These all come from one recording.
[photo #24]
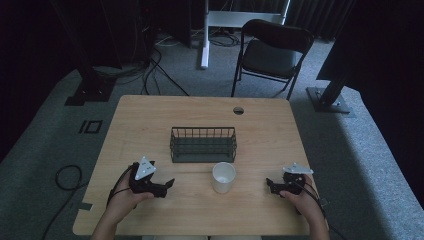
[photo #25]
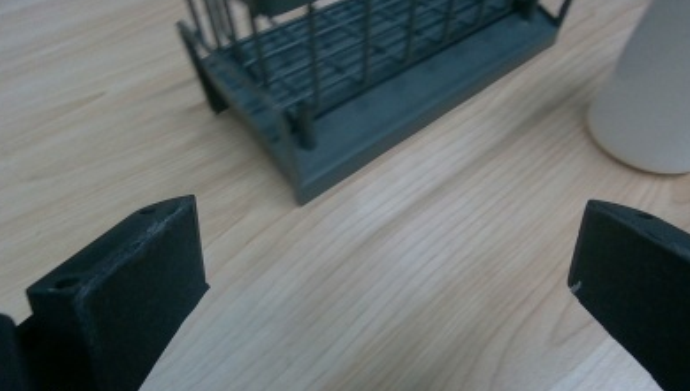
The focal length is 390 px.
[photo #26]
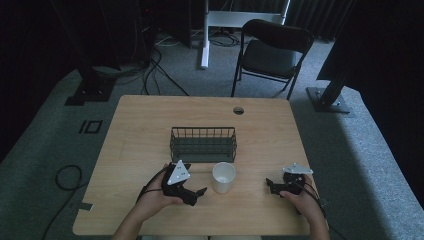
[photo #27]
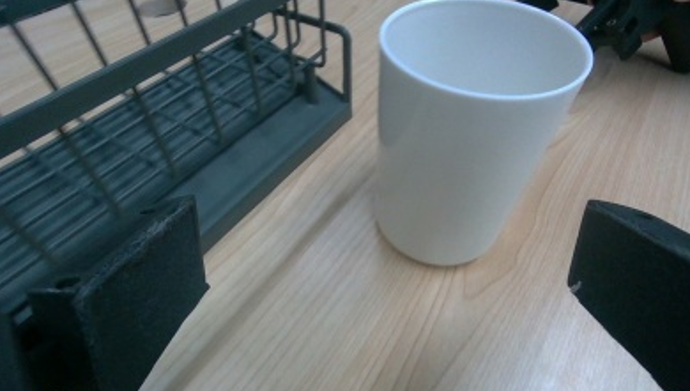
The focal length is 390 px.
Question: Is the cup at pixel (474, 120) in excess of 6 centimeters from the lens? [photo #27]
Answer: yes

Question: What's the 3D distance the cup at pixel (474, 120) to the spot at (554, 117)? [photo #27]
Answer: approx 2.8 centimeters

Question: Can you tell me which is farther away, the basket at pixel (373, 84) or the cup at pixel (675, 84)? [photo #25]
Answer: The basket is farther.

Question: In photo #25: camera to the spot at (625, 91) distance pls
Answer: Around 18.7 centimeters.

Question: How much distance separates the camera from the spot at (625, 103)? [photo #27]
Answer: Depth: 27.8 centimeters.

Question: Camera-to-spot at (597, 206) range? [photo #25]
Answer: Around 8.0 centimeters.

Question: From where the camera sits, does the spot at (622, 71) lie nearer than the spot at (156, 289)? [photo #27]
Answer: no

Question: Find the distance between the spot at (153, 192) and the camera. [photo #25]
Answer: Close to 20.3 centimeters.

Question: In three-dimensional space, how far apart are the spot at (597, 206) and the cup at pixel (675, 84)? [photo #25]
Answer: Best guess: 13.5 centimeters.

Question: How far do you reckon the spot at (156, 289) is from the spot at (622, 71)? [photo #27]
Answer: roughly 36.9 centimeters

